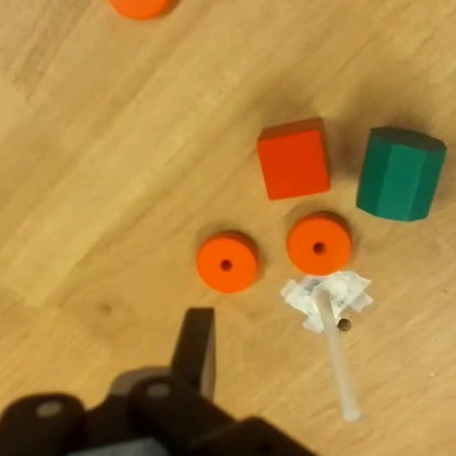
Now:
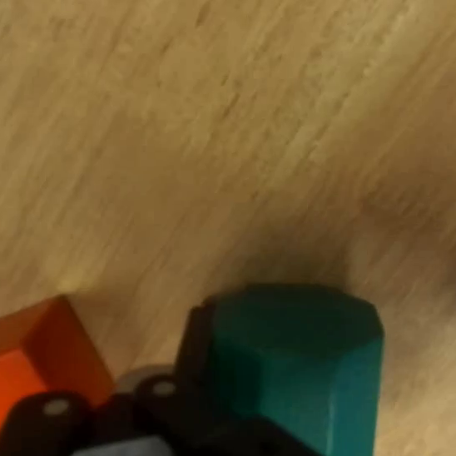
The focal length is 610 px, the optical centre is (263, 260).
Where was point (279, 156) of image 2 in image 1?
[444, 67]
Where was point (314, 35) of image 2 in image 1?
out of view
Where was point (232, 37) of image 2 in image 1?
[438, 6]
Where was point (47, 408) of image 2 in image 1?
on the gripper
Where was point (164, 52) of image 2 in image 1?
[405, 7]
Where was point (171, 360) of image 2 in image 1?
[361, 161]
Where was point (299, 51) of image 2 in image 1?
out of view
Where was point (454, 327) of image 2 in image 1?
out of view
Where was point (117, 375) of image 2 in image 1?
[333, 164]
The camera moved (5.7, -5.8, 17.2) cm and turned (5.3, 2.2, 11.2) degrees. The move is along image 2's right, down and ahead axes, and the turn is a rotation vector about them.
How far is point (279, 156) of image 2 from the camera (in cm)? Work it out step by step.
Same point in image 1: (444, 67)
Lens distortion: small
Without the rotation = (444, 67) rotated by (-5.3, -2.2, -11.2) degrees = (381, 101)
Shift in x = 381 - 279 = 102 px
Pixels from centre = 381 - 263 = 118 px
Depth = (focal length * move right - pixels from centre * move ahead) / shift = (610 * 5.7 - 118 * 17.2) / 102 = (3477 - 2029.6) / 102 = 1447.4 / 102 = 14.2 cm
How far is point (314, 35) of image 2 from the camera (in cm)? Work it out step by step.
Same point in image 1: out of view, so can't triangulate
Depth by eye ~ 13.5 cm
